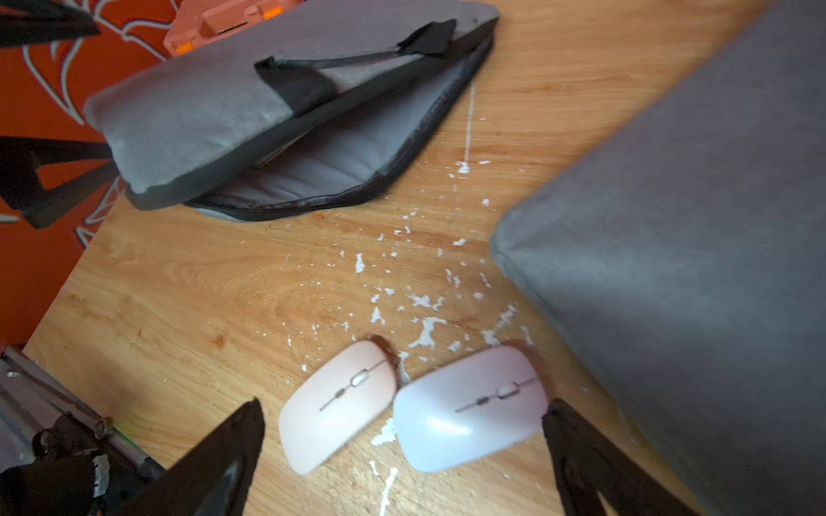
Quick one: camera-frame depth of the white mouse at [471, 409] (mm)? 198mm
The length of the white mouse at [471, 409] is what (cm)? 10.9cm
